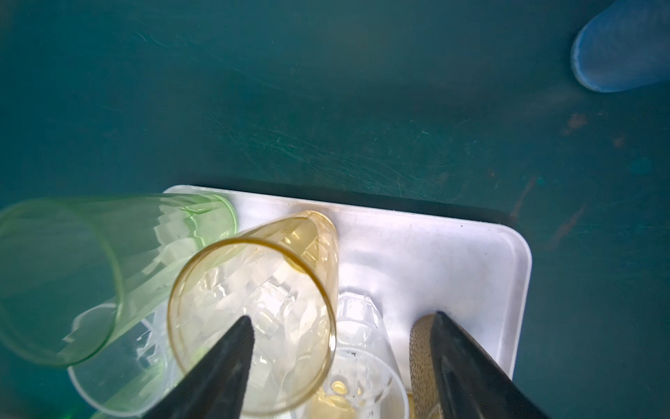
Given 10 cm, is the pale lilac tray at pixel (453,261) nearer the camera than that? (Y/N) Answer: N
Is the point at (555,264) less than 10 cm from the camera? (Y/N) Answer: N
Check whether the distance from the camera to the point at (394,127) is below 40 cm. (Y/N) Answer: Y
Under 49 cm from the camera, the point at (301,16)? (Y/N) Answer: Y
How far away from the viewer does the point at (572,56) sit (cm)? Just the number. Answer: 21.6
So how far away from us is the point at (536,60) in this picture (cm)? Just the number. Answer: 22.1
